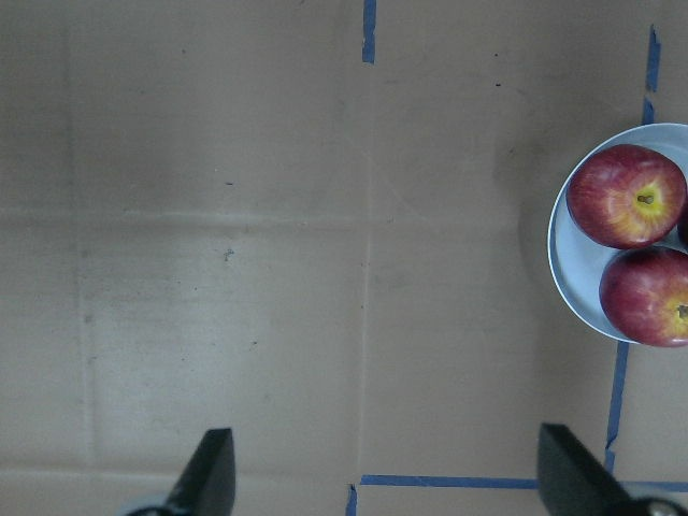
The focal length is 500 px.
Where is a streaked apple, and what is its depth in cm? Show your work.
Pixel: (627, 192)
Edge pixels: (603, 244), (648, 149)
Size in the image = √((648 - 603)² + (244 - 149)²) = 105 px
Real size ≈ 7.5 cm
Depth = focal length · real size / size in the image = 500 · 7.5 / 105 = 35.7 cm
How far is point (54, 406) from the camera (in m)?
0.46
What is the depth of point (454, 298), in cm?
44.1
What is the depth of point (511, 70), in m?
0.41
